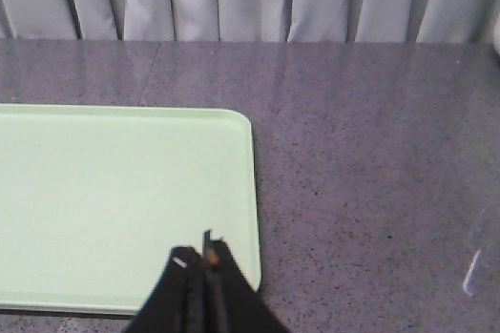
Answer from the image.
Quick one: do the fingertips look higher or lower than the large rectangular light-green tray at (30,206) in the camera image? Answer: Lower.
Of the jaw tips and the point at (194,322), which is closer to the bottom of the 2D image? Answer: The point at (194,322).
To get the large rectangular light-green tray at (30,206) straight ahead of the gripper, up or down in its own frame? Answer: Down.
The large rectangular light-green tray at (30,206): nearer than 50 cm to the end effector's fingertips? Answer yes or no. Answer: Yes.
